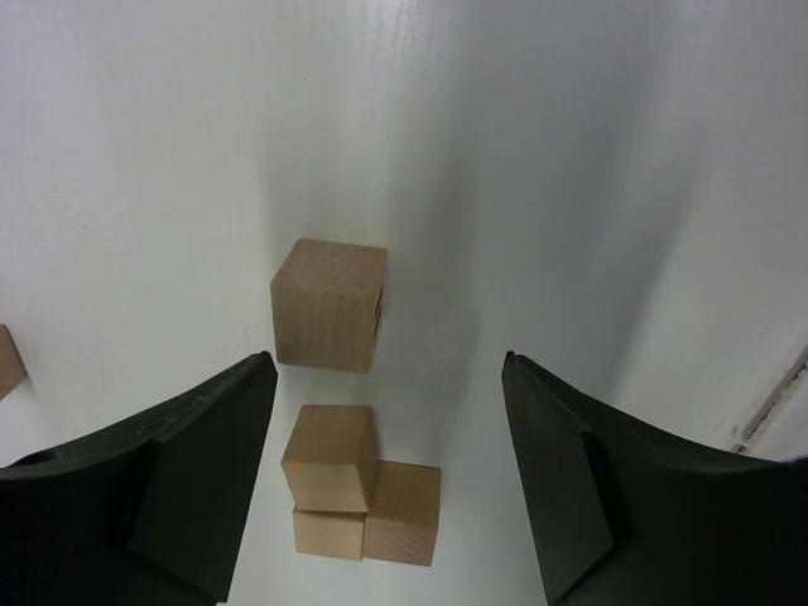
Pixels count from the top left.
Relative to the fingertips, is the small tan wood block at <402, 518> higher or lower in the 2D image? Lower.
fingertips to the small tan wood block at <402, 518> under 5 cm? No.
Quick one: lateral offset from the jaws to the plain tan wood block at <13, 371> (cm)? Left: 15.8 cm.
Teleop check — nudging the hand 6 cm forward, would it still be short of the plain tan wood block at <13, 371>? No.
